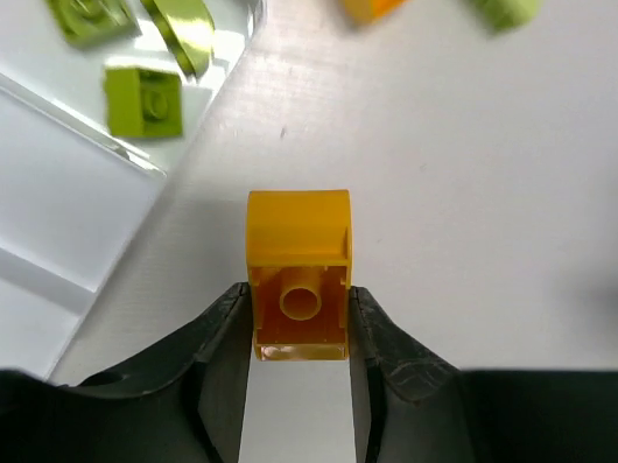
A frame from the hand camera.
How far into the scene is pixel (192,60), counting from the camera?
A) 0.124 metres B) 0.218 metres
B
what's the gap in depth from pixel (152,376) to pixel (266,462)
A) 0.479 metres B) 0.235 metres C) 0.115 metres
B
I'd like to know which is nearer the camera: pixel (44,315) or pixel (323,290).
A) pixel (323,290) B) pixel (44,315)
A
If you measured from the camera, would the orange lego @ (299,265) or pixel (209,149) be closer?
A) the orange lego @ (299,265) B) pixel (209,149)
A
